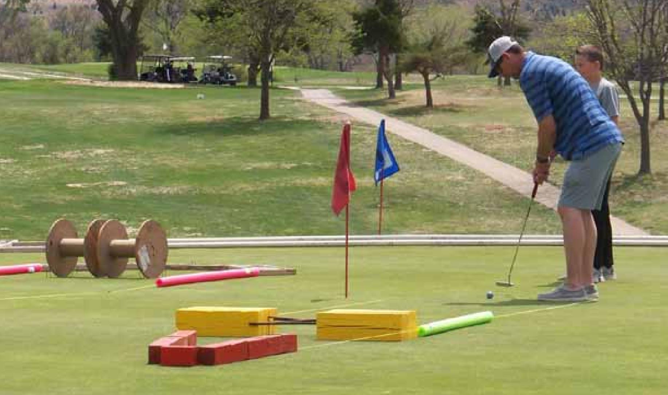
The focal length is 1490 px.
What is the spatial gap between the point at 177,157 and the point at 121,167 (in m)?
2.82

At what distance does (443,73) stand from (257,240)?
4305 cm

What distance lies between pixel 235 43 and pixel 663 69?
65.7ft

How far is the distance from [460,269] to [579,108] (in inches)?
201

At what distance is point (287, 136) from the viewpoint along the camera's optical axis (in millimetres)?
52344

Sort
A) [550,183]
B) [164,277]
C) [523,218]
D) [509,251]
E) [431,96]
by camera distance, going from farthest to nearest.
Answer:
[431,96]
[550,183]
[523,218]
[509,251]
[164,277]

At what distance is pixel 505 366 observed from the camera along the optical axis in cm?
809

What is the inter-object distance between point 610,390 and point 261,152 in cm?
4151

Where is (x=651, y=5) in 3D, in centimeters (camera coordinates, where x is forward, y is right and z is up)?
(4194, 895, 541)

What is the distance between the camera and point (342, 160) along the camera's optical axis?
12805mm

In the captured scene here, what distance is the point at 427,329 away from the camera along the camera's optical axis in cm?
955

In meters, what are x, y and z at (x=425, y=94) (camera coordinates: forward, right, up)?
(75.06, 4.60, 5.17)

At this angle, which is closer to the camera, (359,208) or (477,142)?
(359,208)

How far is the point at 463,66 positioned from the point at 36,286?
175ft

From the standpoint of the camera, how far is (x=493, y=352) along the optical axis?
8.72 m

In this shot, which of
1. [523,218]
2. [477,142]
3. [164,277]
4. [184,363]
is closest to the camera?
[184,363]

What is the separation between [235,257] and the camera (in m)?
20.5

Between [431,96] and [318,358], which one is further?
[431,96]

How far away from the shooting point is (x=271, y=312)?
941 centimetres

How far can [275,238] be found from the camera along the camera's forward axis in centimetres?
2425

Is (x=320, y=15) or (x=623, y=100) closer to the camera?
(x=320, y=15)

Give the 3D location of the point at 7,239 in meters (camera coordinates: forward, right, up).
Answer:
(31.00, -6.80, -0.87)

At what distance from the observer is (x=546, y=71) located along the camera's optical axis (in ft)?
40.6
